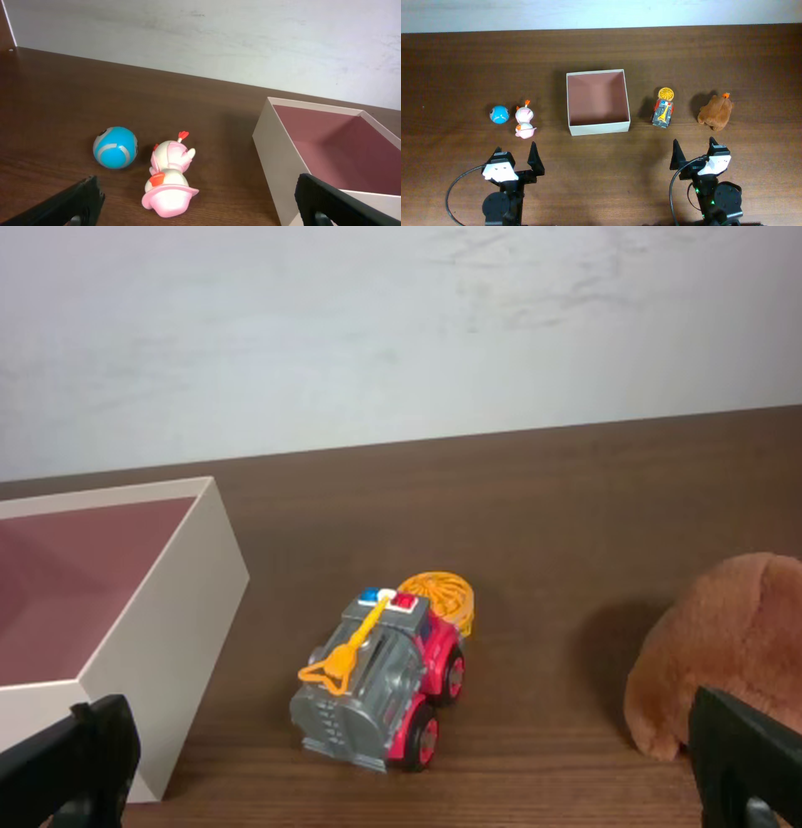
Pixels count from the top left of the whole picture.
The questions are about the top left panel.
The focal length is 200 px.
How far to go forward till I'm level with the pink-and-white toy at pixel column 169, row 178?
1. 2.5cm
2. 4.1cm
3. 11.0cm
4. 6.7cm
3

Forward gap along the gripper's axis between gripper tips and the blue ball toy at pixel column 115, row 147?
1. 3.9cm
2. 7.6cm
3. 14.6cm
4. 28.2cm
3

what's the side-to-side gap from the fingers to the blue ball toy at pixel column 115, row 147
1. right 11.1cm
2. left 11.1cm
2

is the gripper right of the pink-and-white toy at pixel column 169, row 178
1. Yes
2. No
1

